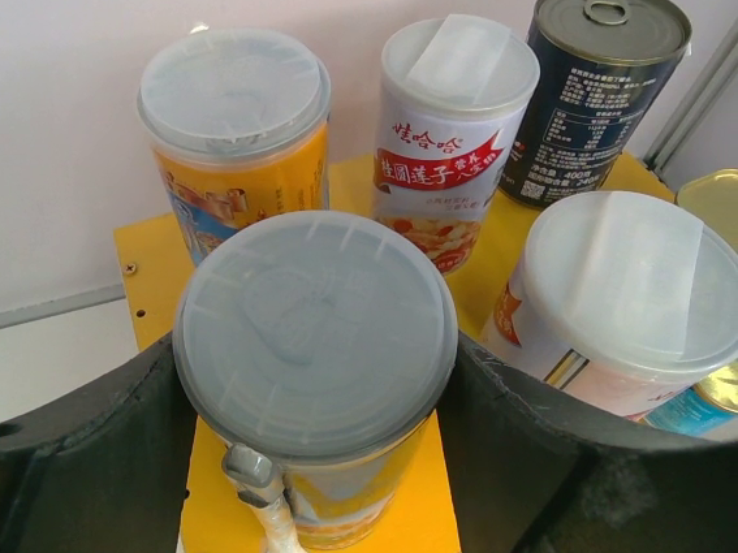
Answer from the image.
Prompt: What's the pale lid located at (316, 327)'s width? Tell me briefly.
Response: Something like 6.3cm.

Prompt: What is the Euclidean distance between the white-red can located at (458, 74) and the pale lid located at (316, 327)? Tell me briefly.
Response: Just about 14.2cm.

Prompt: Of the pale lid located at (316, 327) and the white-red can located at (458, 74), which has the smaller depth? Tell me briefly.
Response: Looks like the pale lid.

